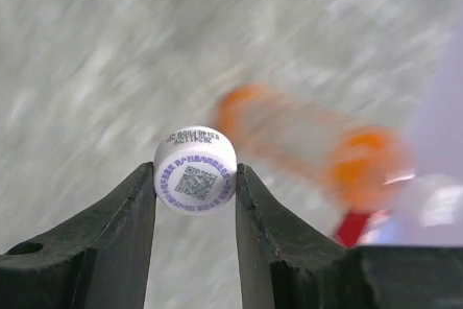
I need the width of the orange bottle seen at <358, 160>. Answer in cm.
About 6.2cm across.

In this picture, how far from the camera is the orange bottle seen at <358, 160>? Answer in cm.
The camera is 29.3cm from the orange bottle seen at <358, 160>.

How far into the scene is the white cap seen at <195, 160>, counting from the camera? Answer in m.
About 0.141m.

